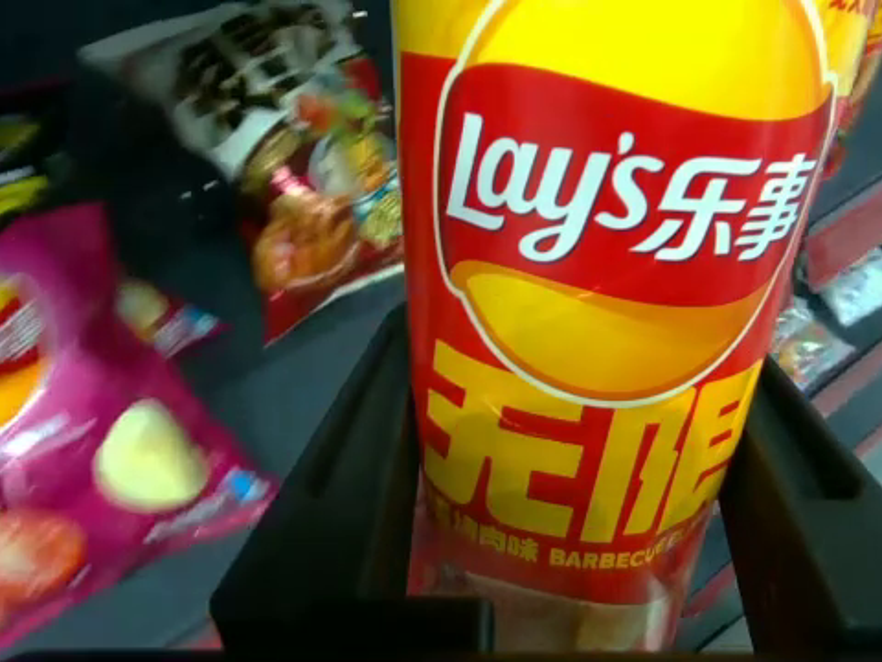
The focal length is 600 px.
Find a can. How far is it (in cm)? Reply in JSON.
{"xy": [614, 153], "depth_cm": 7.2}
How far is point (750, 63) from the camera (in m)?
0.067
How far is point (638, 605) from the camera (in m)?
0.110
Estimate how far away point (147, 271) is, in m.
0.421
